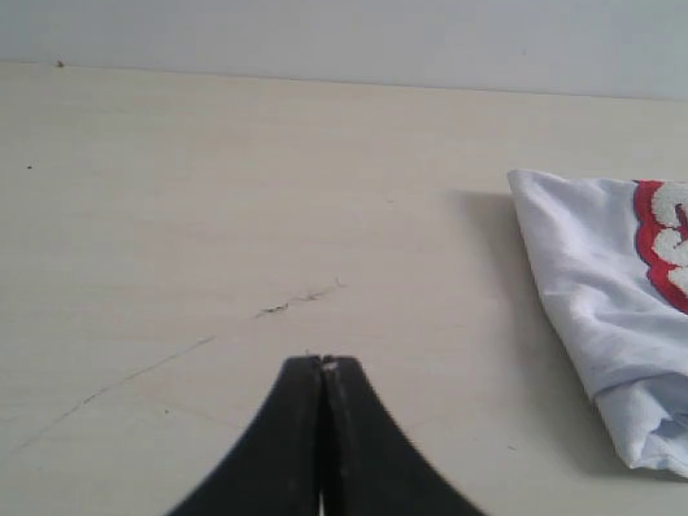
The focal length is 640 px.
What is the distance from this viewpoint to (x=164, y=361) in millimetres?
345

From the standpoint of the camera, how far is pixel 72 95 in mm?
587

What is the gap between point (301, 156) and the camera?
1.766 ft

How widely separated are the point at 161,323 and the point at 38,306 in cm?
7.3

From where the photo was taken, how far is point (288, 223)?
0.458 meters

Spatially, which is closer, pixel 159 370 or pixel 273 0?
pixel 159 370

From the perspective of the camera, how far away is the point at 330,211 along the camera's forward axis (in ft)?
1.557

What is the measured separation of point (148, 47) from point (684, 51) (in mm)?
550

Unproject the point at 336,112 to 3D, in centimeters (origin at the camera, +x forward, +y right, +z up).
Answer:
(61.4, -0.7, 14.2)

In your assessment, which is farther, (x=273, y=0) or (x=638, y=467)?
(x=273, y=0)

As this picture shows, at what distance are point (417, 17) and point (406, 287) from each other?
34.2 cm

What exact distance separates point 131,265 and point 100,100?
252 millimetres

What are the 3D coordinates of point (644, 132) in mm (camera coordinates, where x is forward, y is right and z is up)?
(633, 291, 122)

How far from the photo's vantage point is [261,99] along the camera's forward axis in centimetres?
61.9

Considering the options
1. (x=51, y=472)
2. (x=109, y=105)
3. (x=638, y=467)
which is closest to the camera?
(x=51, y=472)

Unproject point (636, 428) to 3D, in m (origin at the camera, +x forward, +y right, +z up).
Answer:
(0.316, 0.139, -0.081)

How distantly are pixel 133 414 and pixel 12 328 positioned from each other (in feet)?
0.314

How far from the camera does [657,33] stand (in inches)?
25.97

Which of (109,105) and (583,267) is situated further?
(109,105)

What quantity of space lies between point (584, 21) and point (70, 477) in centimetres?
61.2

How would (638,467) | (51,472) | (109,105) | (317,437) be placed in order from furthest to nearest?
(109,105)
(638,467)
(51,472)
(317,437)

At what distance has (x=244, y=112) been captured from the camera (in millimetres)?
595

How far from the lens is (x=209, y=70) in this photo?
2.142ft
